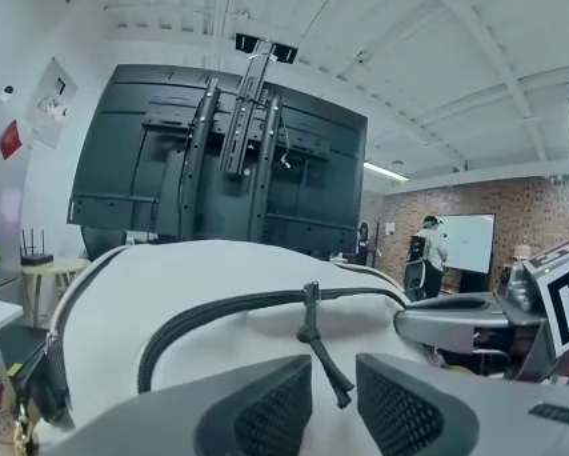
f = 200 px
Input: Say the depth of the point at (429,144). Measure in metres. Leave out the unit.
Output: 2.7
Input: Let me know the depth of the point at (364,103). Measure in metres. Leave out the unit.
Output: 2.3
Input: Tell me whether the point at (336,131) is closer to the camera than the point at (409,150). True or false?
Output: true
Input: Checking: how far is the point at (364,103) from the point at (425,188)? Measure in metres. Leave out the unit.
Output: 2.9
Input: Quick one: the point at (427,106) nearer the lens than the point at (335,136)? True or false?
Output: false
